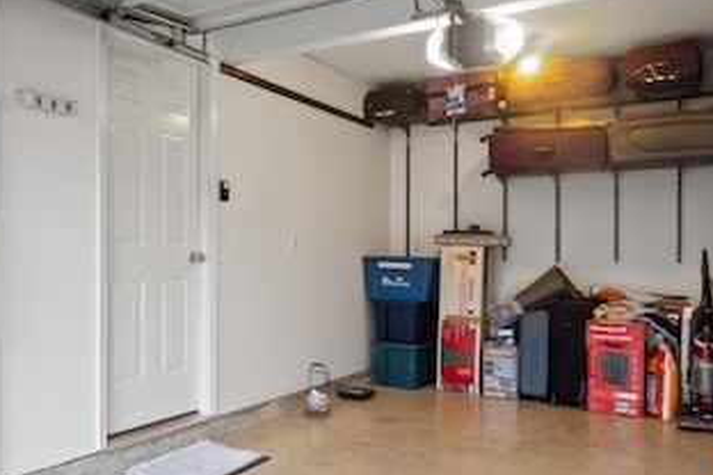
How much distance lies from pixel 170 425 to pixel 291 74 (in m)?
2.78

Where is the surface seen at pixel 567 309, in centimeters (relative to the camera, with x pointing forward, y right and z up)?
(550, 162, -59)

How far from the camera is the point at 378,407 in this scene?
202 inches

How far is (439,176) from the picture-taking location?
654 centimetres

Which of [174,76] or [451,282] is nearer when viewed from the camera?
[174,76]

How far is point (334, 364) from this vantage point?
564cm

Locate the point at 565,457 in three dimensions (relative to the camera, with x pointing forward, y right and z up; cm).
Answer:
(401, 119, -130)

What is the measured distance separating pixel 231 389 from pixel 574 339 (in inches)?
108

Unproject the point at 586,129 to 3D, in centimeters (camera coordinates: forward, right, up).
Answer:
(552, 173, 82)

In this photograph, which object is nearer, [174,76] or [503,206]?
[174,76]

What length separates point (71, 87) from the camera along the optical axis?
323cm

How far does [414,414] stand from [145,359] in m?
2.15

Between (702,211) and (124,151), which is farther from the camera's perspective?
(702,211)

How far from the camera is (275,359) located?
4836 mm

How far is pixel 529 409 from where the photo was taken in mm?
5250

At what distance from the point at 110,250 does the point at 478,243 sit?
3423mm

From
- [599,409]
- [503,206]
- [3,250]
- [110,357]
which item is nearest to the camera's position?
[3,250]

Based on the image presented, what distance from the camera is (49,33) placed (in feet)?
10.3

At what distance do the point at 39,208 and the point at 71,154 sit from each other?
345 millimetres

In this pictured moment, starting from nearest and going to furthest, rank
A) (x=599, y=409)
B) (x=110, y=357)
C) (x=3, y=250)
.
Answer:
(x=3, y=250) → (x=110, y=357) → (x=599, y=409)

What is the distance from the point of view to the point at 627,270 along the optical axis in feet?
19.4

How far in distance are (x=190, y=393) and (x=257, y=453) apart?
0.60m

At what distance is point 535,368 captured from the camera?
5.57 meters
